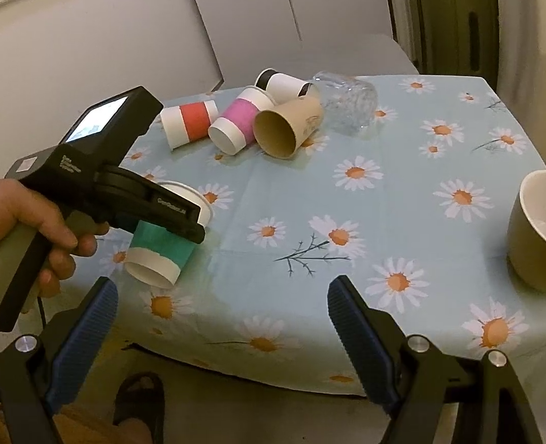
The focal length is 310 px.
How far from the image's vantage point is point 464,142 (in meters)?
0.355

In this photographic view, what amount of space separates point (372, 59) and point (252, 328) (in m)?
0.744

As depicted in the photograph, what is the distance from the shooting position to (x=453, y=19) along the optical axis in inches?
30.90

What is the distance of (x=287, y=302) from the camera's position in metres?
0.262

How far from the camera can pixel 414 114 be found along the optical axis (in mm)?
423

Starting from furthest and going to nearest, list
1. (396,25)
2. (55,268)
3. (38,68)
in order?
1. (396,25)
2. (38,68)
3. (55,268)

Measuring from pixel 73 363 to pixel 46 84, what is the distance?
0.956 meters

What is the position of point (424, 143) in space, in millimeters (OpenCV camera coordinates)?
(206, -99, 372)

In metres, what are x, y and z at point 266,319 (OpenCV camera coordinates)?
(-0.004, 0.083, 0.256)

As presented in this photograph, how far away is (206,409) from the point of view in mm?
567

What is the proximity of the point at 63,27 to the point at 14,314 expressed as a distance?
99.1 cm

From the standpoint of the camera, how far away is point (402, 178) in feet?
1.106

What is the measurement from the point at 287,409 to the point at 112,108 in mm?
596

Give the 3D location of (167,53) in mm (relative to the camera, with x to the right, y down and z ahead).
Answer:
(-467, -783, 1228)

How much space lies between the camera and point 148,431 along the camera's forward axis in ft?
1.618

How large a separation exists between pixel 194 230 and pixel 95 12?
105.4 centimetres

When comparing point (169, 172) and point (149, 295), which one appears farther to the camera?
point (169, 172)

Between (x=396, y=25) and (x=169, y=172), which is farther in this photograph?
(x=396, y=25)

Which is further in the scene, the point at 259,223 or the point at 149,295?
the point at 259,223

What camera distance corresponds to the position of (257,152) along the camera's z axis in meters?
0.433

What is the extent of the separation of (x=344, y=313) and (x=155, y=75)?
1.346m

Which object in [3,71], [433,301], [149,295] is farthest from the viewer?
[3,71]

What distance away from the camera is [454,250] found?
25.6 cm
